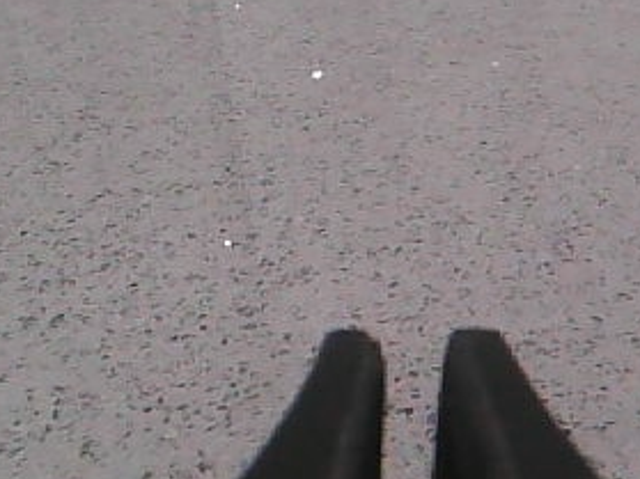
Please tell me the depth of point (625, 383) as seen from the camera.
roughly 10.4 inches
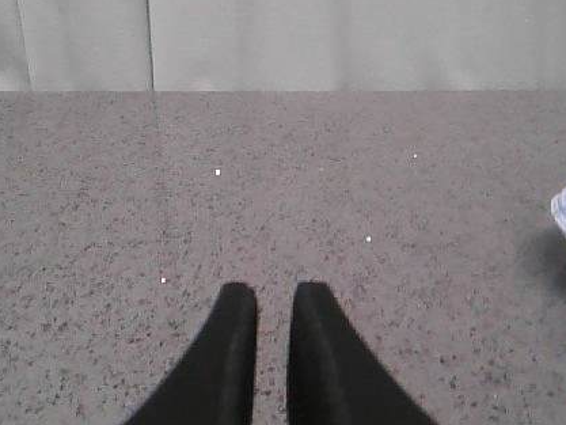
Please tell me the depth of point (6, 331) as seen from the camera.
roughly 12.2 inches
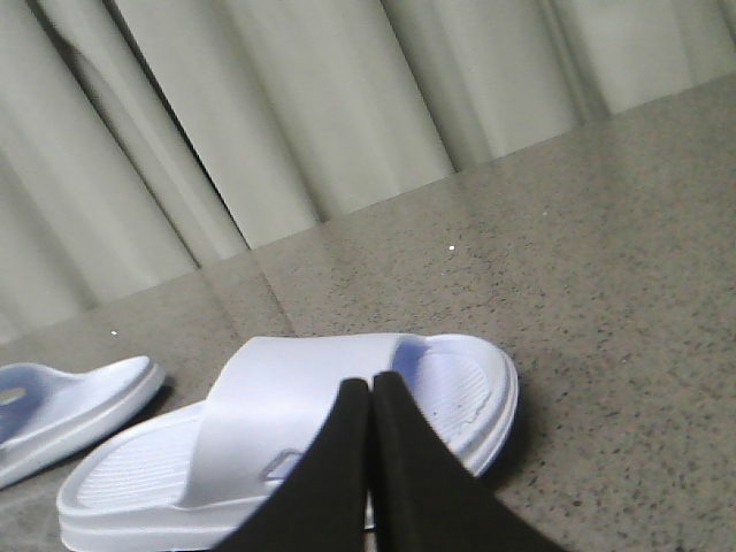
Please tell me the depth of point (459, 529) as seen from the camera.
roughly 2.5 inches
